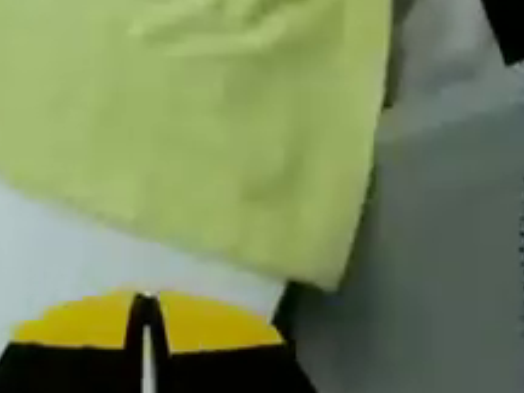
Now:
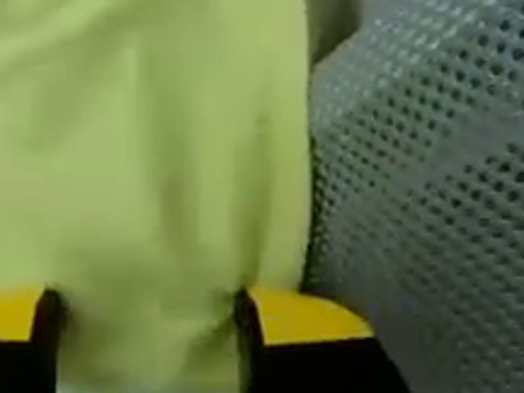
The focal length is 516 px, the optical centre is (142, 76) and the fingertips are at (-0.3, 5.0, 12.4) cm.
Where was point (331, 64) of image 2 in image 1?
[391, 117]
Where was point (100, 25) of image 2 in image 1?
[269, 51]
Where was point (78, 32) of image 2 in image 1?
[255, 51]
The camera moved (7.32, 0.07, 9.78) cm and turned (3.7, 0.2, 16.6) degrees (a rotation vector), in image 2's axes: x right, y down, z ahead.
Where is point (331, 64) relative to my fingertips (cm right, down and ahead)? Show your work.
Same point in image 1: (391, 117)
Lens distortion: too large to triangulate
Depth by eye: about 14.0 cm
Right of the camera: about 5.4 cm
Down from the camera: about -0.4 cm
Offset = (right, down, depth) - fingertips = (5.4, -0.4, 14.0) - (-0.3, 5.0, 12.4) = (5.7, -5.4, 1.6) cm
Between the fingers? no
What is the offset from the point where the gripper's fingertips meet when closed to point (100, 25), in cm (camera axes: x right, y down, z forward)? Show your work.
Same point in image 1: (269, 51)
Lens distortion: small
Without the rotation = (269, 51) rotated by (-3.7, -0.2, -16.6) degrees = (259, 49)
Parallax in x = 259 - 100 = 159 px
Pixels from centre = 259 - 142 = 117 px
Depth = (focal length * move right - pixels from centre * move ahead) / parallax = (516 * 7.32 - 117 * 9.78) / 159 = (3777.12 - 1144.26) / 159 = 2632.86 / 159 = 16.6 cm
Right of the camera = (x - centre x) * depth / focal length = (100 - 142) * 16.6 / 516 = -1.4 cm
Down from the camera = (y - centre y) * depth / focal length = (25 - 76) * 16.6 / 516 = -1.6 cm
Offset = (right, down, depth) - fingertips = (-1.4, -1.6, 16.6) - (-0.3, 5.0, 12.4) = (-1.1, -6.6, 4.2) cm
Between the fingers? no
